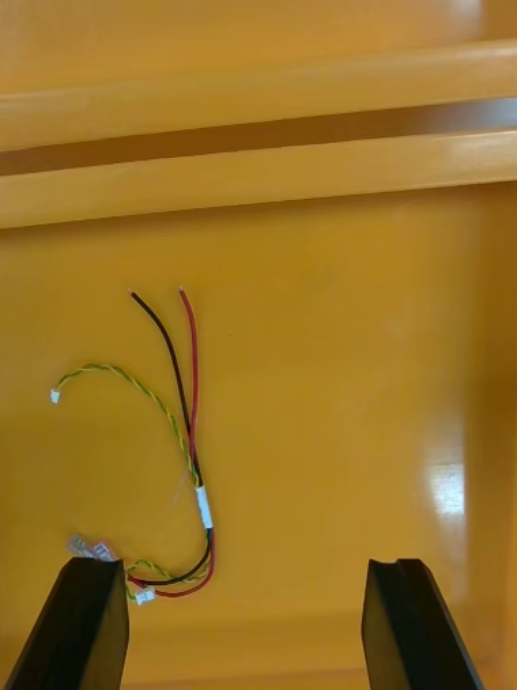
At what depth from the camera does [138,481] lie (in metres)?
0.266

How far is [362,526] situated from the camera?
28.0cm

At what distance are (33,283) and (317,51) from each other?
15.0 cm

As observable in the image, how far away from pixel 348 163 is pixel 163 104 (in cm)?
5.5

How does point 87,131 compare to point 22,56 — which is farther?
point 22,56

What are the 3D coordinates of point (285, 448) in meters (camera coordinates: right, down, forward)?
(0.013, 0.049, 0.262)

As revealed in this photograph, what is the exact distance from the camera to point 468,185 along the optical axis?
0.218 metres

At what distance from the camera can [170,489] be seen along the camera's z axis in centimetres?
26.8

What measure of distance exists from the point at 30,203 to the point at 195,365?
110 mm

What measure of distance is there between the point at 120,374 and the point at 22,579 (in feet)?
0.438

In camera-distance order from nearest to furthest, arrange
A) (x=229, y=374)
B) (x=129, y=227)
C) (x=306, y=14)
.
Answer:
(x=306, y=14) < (x=129, y=227) < (x=229, y=374)

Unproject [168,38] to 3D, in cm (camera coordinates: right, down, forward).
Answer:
(-3.4, -11.6, 19.6)

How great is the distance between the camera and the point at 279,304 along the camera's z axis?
0.235 metres

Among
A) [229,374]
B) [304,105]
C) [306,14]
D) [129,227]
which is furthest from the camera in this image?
[229,374]

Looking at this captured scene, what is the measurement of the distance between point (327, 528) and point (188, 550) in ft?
0.237

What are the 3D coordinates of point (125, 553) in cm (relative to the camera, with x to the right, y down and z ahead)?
(-6.9, 10.8, 28.2)

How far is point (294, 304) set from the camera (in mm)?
235

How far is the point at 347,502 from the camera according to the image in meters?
0.275

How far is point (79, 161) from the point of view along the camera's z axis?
151 millimetres

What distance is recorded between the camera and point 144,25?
194 mm

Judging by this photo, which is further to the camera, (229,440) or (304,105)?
(229,440)

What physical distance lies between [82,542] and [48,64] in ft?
0.735

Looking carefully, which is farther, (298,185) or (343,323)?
(343,323)
